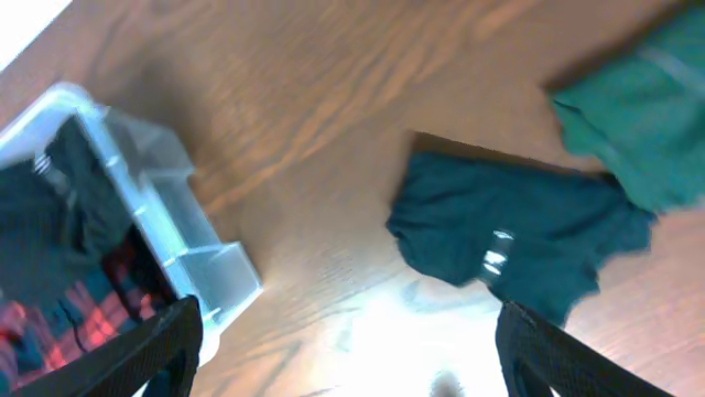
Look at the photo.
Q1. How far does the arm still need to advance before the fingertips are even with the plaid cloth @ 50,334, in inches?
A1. 7.3 in

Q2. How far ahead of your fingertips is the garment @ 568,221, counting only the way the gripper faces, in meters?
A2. 0.223 m

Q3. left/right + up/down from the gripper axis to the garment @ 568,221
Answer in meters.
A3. 0.204 m right, 0.087 m down

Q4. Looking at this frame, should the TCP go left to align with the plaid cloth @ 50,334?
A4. yes

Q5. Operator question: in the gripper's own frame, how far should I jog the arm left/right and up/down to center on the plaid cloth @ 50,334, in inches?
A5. 11.6 in left, 7.7 in down

